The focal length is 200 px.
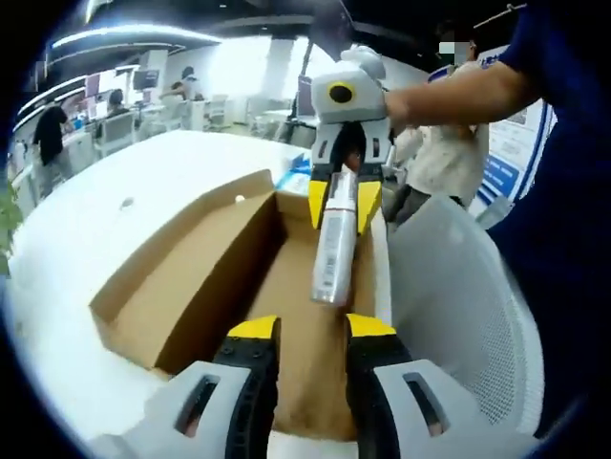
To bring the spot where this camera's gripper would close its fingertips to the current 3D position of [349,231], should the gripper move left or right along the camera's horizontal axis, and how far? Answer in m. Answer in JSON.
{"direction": "right", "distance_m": 0.033}

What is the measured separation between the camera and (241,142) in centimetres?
80.1

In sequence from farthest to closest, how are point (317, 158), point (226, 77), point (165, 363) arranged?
point (226, 77) → point (317, 158) → point (165, 363)

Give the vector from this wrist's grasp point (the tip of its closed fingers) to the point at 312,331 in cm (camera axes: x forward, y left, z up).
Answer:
(10.4, -0.2, -7.8)

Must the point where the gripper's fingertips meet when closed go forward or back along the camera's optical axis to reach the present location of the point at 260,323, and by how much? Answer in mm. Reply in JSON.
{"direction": "back", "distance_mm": 30}

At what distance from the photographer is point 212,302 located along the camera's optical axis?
17.5 cm

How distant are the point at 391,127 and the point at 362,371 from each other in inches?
8.76

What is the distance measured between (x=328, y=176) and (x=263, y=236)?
0.150 m

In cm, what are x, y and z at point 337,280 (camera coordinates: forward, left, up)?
(15.3, -1.9, -4.1)

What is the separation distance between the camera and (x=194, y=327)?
142 mm

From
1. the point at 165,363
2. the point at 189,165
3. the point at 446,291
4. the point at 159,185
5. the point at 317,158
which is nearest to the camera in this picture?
the point at 165,363

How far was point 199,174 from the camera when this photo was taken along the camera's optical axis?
50.0cm

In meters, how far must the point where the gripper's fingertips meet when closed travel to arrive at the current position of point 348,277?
0.049

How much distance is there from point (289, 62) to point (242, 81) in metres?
1.254

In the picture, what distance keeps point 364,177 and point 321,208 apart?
1.98 inches

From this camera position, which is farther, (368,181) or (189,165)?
(189,165)

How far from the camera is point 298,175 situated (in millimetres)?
497

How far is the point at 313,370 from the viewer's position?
18.6 cm

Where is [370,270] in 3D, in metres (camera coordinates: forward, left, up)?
(0.220, -0.066, -0.048)

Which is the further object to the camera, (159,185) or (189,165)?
(189,165)

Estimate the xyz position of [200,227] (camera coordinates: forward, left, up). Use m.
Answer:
(0.298, 0.186, 0.001)

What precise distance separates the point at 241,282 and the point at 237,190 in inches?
6.87

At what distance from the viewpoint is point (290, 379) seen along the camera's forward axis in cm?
17.3

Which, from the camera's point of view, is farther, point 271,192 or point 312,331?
point 271,192

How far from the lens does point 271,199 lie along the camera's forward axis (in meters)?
0.302

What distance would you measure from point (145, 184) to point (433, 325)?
0.713 m

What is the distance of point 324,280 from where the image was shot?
15.5 centimetres
